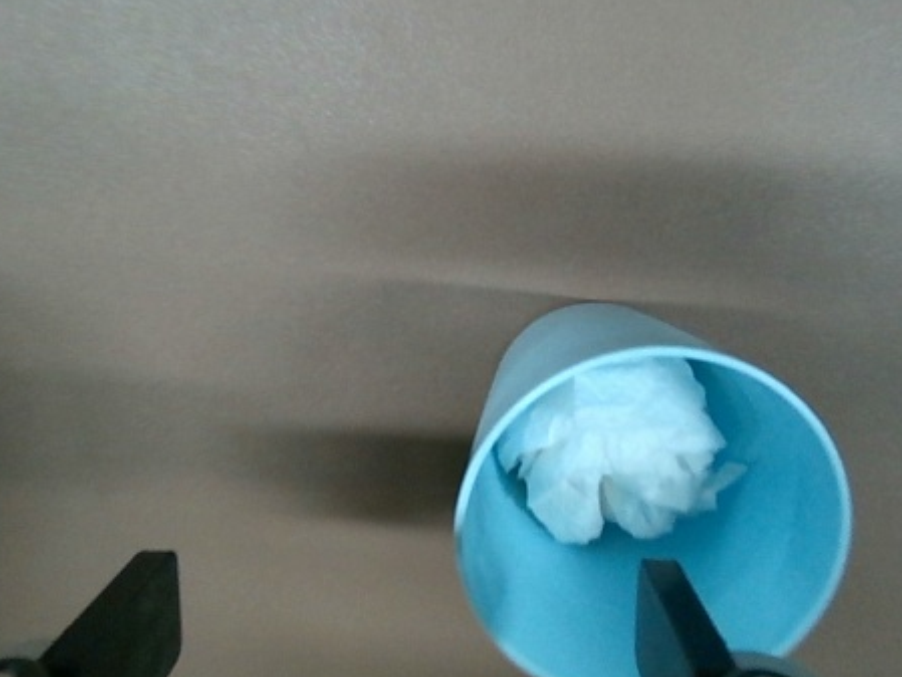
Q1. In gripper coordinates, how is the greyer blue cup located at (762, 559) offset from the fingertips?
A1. 7.9 centimetres right, then 0.4 centimetres up, then 1.1 centimetres forward.

